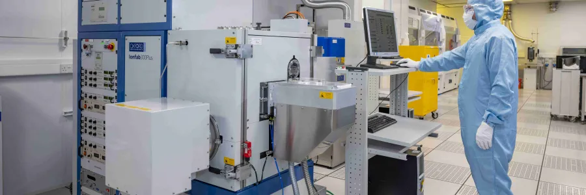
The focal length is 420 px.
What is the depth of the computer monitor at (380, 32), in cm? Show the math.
Opposite edges: (378, 8), (383, 57)
Real size ≈ 31.7 cm
Apparent size = √((383 − 378)² + (57 − 8)²) = 49 px
Depth = focal length × real size ÷ apparent size = 420 × 31.7 ÷ 49 = 271.7 cm
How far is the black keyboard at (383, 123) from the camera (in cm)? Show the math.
Opposite edges: (367, 131), (395, 119)
Real size ≈ 18.6 cm
Apparent size = √((395 − 367)² + (131 − 119)²) = 30 px
Depth = focal length × real size ÷ apparent size = 420 × 18.6 ÷ 30 = 260.4 cm
